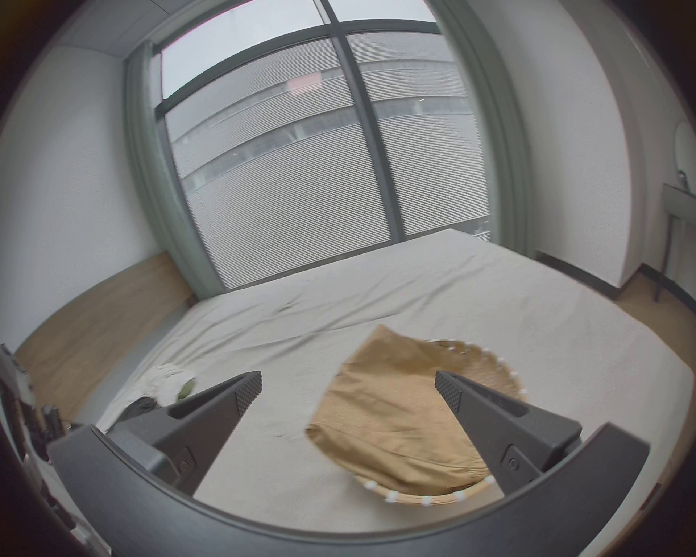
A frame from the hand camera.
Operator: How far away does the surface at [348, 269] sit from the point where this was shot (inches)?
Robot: 38.0
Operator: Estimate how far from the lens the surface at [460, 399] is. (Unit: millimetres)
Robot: 67
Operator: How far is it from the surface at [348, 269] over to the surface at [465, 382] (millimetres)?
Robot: 903
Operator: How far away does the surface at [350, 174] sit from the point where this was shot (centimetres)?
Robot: 111.4
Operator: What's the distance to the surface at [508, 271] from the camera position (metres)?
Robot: 0.537
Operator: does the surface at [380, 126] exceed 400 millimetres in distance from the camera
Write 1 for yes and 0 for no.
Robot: 1
